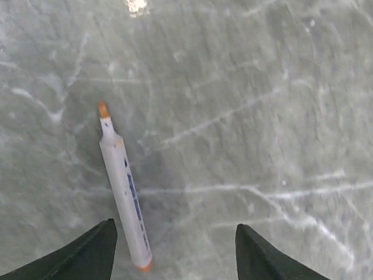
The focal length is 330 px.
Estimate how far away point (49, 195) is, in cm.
18.5
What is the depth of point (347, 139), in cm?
23.1
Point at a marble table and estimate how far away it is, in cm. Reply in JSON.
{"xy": [299, 112], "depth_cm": 20.9}
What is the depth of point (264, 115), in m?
0.202
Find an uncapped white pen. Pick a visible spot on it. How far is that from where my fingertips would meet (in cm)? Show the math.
Where the fingertips would meet: at (175, 229), depth: about 14.9 cm
Uncapped white pen: at (124, 189), depth: about 19.3 cm
Ahead = object depth - fingertip depth = 19.3 - 14.9 = 4.4 cm
Right of the fingertips: about -3.2 cm
Down from the fingertips: about -1.8 cm
Distance = sqrt(ahead^2 + right^2 + down^2) = sqrt(4.4^2 + (-3.2)^2 + (-1.8)^2) = 5.7 cm
